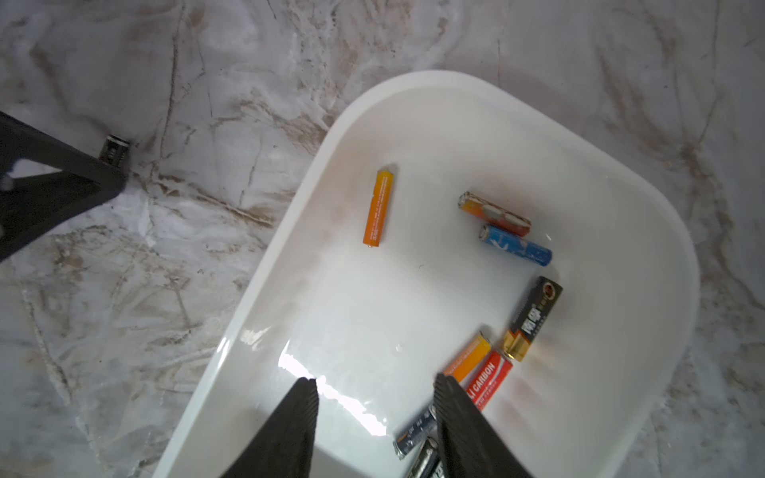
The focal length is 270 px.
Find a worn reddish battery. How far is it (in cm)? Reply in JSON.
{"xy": [474, 204], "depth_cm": 16.2}
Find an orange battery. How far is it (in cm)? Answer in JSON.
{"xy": [378, 208], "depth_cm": 16.3}
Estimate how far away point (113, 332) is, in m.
0.175
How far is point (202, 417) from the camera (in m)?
0.115
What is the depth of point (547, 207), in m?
0.168
